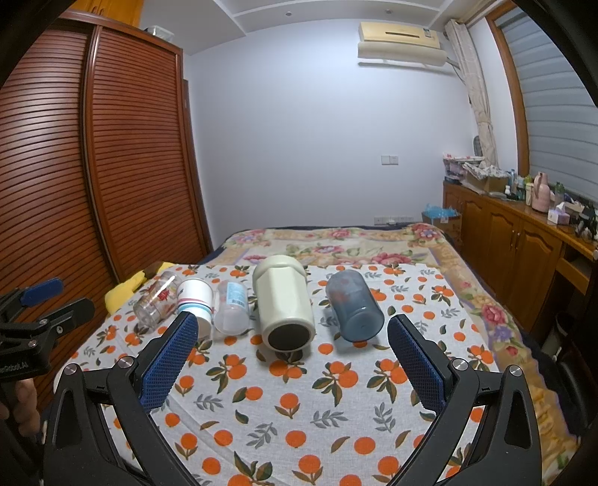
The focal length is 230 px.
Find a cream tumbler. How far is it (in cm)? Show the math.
Pixel: (279, 279)
Edge pixels: (257, 308), (309, 298)
Size in pixels = √((309 - 257)² + (308 - 298)²) = 53 px
Actual size ≈ 7.0 cm
Distance = focal length × actual size / size in pixels = 230 × 7.0 / 53 = 30.4 cm
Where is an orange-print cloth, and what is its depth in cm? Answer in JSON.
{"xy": [335, 412], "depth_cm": 19.9}
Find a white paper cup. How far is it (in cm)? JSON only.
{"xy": [194, 294], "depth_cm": 33.8}
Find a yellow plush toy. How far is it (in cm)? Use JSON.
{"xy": [115, 297], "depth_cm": 54.7}
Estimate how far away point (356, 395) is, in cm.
21.5
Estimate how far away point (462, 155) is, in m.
1.763
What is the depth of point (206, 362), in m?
0.277
